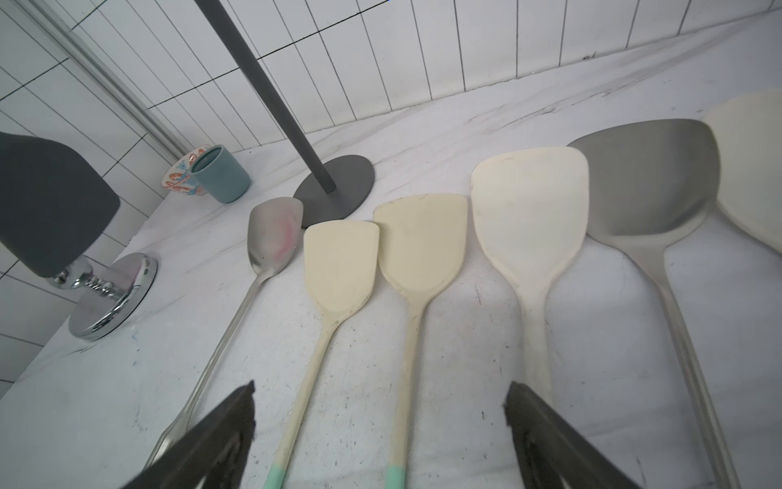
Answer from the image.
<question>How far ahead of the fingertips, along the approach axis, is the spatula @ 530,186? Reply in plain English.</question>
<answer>Along where the gripper points, the separation between its tips and the spatula @ 530,186 is 6.9 in.</answer>
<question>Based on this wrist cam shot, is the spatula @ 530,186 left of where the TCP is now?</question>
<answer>No.</answer>
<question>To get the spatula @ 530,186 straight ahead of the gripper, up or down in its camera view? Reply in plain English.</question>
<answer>Going by the hand-eye camera, the hand must shift toward the spatula @ 530,186 up.</answer>
